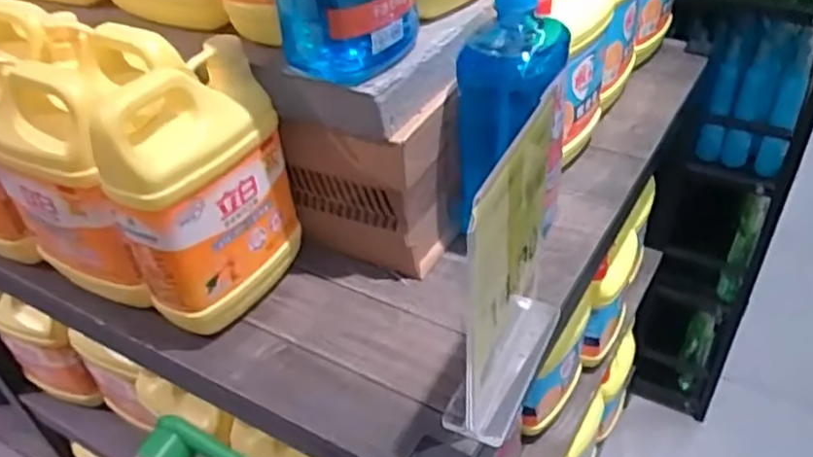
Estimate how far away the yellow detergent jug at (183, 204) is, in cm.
56.2
